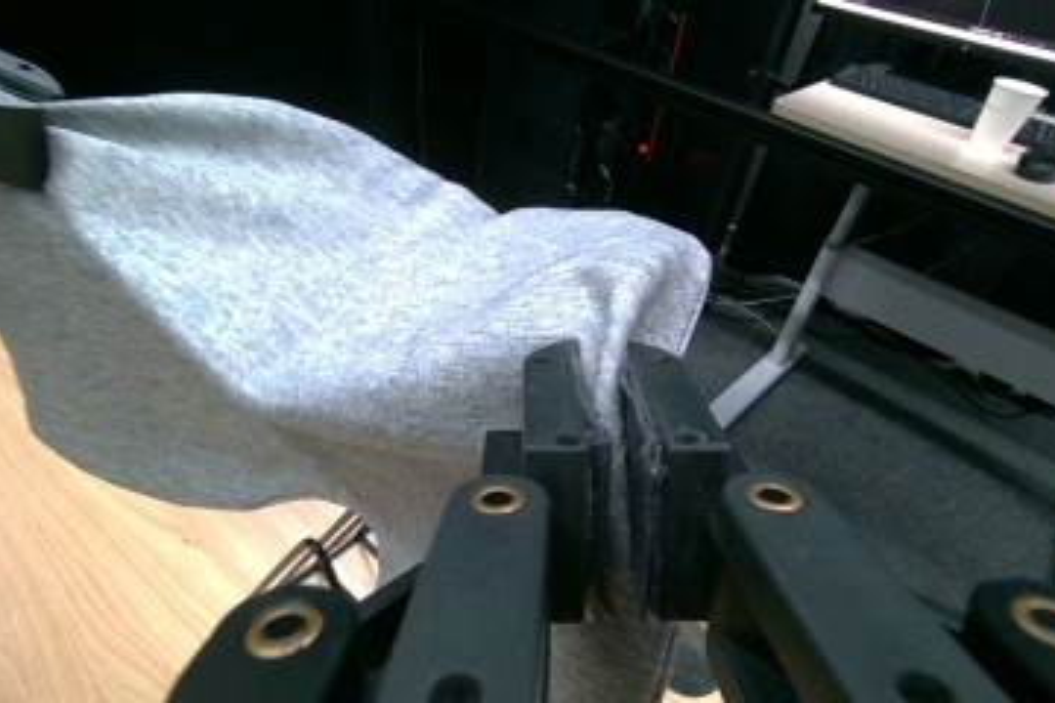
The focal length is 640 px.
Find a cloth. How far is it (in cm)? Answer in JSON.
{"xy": [288, 320], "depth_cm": 17.3}
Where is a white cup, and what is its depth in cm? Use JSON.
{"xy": [1003, 112], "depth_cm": 98.5}
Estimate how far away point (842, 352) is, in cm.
183.0
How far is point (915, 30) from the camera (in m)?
1.193
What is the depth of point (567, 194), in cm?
169.0
